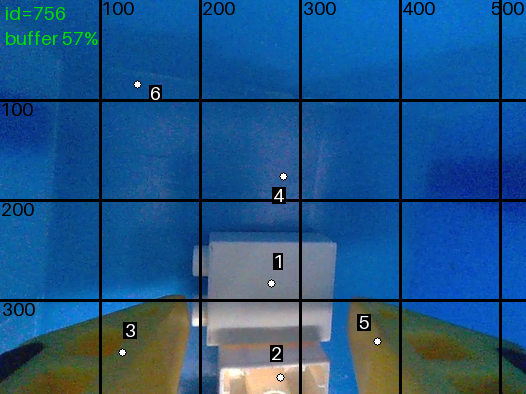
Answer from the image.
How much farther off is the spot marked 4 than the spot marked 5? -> 4cm
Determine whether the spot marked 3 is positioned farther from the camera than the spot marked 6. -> nope
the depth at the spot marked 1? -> 9cm
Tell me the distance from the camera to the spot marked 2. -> 9cm
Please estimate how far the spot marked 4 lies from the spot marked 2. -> 6cm
